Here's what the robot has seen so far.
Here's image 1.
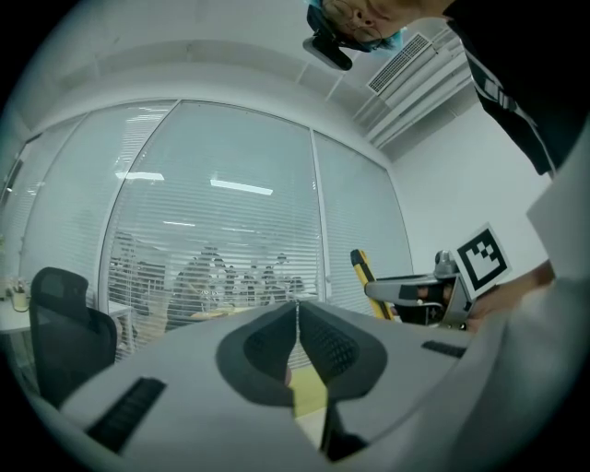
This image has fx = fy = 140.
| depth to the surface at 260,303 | 534 millimeters. |
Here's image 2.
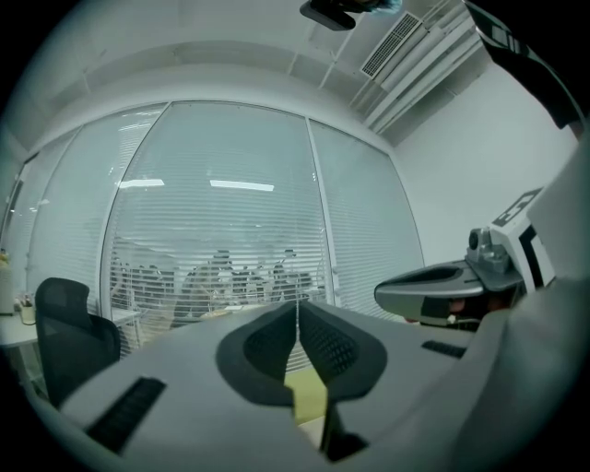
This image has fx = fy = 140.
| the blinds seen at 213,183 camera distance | 555 millimeters. |
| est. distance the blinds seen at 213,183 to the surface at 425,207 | 1760 millimeters. |
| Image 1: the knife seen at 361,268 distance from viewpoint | 215 millimeters. |
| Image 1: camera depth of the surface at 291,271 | 624 millimeters. |
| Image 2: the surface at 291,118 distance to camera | 872 millimeters. |
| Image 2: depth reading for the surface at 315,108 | 1059 millimeters. |
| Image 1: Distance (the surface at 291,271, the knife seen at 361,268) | 444 millimeters. |
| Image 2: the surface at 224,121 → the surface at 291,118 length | 479 millimeters. |
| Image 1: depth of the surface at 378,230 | 983 millimeters. |
